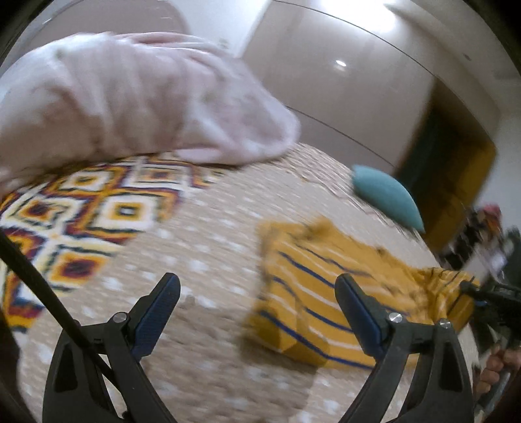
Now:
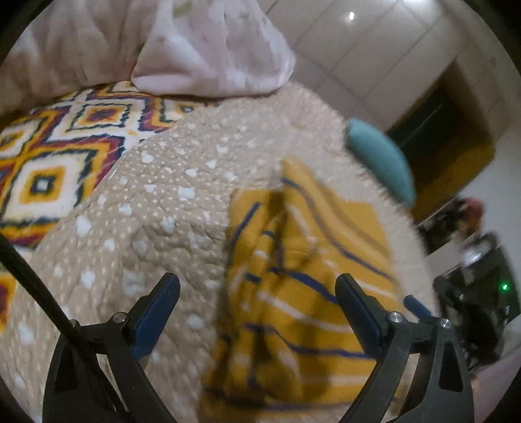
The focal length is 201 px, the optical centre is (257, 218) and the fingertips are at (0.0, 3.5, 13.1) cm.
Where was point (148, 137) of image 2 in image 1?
[197, 191]
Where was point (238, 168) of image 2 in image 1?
[261, 211]
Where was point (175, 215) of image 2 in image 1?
[223, 234]
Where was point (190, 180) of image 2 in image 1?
[231, 216]
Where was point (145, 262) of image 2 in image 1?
[207, 256]
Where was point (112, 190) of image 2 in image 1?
[181, 218]
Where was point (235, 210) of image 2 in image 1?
[262, 233]
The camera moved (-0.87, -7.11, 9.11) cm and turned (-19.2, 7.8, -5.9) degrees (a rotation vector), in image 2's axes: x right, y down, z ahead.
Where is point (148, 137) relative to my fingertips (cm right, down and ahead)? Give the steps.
Match in image 1: (197, 191)
Lens distortion: too large to triangulate
Estimated depth ~ 19.8 cm
Right of the camera ~ -12.8 cm
Down from the camera ~ -9.6 cm
From the fingertips = (right, down, depth) - fingertips = (-12.8, -9.6, 19.8) - (0.0, 3.5, 13.1) = (-12.8, -13.1, 6.7) cm
Is that point where the fingertips would close? no
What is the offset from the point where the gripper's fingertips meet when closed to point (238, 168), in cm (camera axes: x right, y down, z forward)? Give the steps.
Match in image 1: (261, 211)
Lens distortion: small
Corrected for the turn = (261, 211) rotated by (19.2, -7.8, 5.9) degrees = (237, 139)
Shift in y = 139 - 168 = -29 px
Pixels from centre = 139 - 218 = -79 px
Depth = (focal length * move down - pixels from centre * move ahead) / shift = (201 * (-7.11) - (-79) * 9.11) / (-29) = (-1429.11 - (-719.69)) / (-29) = -709.42 / (-29) = 24.5 cm
Right of the camera = (x - centre x) * depth / focal length = (238 - 257) * 24.5 / 201 = -2.3 cm
Down from the camera = (y - centre y) * depth / focal length = (168 - 218) * 24.5 / 201 = -6.1 cm
From the fingertips = (right, down, depth) - fingertips = (-2.3, -6.1, 24.5) - (0.0, 3.5, 13.1) = (-2.3, -9.6, 11.4) cm
Is that point where the fingertips would close? no
